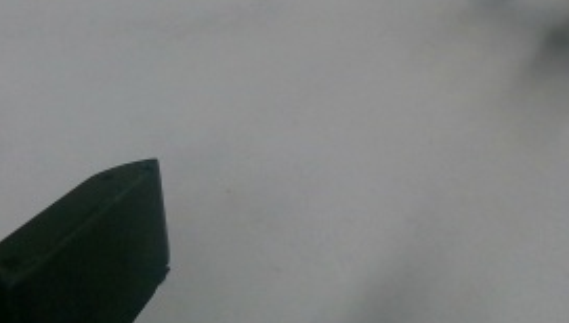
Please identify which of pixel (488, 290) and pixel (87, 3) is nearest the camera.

Pixel (488, 290)

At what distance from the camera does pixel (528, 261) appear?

188 mm

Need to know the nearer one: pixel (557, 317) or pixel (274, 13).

Pixel (557, 317)

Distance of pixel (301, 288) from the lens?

167 mm

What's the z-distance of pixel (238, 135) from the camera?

211 mm

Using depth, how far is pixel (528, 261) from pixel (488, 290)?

28 mm

